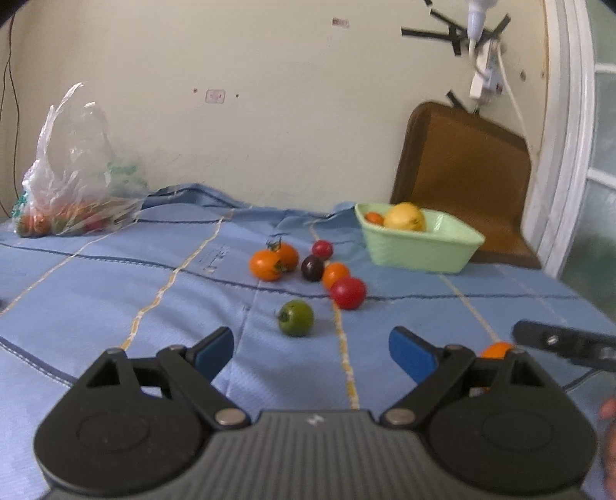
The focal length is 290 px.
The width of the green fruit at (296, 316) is 2.5 cm.
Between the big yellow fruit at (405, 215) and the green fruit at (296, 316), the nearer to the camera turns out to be the green fruit.
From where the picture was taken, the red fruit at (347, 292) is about 24.2 cm away.
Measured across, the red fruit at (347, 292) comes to 3.0 cm.
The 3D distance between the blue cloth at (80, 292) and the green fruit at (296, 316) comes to 20.4 cm.
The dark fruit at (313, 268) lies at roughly 28.8 cm from the camera.
